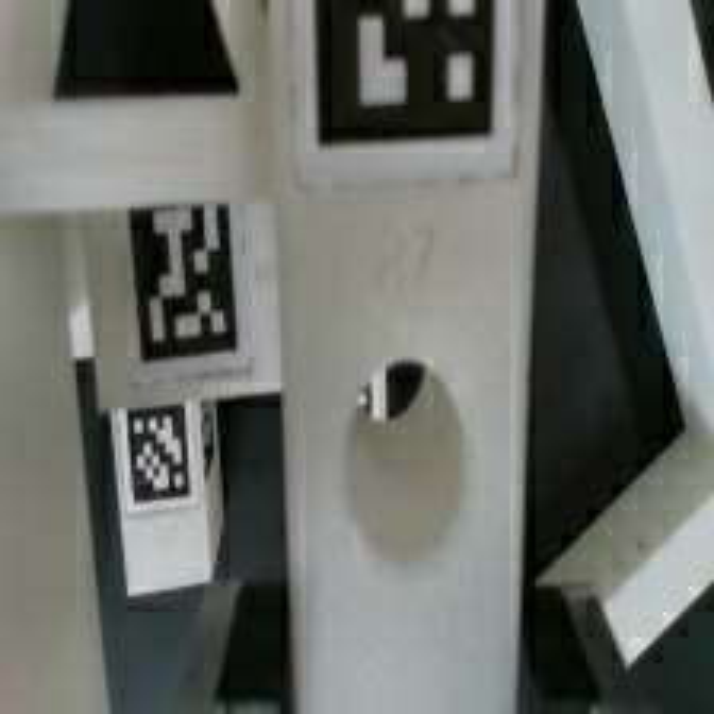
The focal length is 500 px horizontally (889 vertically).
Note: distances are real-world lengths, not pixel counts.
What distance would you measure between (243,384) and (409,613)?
5.1 centimetres

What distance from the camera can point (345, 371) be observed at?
0.066 m

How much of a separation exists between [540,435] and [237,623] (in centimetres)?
17.2

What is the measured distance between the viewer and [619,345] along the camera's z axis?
0.219 m

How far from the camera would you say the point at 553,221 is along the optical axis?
210mm

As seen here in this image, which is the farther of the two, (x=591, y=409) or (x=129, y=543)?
(x=591, y=409)

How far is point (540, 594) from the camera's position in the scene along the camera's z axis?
0.085m

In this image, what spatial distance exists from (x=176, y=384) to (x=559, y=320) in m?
0.165

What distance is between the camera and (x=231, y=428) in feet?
0.700

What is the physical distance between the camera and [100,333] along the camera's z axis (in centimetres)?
10.6

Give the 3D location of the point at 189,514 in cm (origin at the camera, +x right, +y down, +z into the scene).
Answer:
(-6.4, 3.4, 18.7)

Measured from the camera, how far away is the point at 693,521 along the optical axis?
197mm

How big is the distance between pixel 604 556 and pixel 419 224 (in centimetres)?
18.6

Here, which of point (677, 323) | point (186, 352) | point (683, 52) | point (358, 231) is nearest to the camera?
point (358, 231)

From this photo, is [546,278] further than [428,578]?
Yes

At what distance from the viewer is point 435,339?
6.6 centimetres

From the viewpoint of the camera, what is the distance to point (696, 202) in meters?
0.183

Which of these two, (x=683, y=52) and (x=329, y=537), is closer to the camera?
(x=329, y=537)

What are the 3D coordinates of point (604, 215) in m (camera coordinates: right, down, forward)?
(0.101, -0.032, 0.211)

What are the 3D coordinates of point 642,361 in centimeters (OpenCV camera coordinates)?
(12.2, 0.3, 22.0)

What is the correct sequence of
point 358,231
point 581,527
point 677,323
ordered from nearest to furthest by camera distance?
point 358,231 → point 677,323 → point 581,527
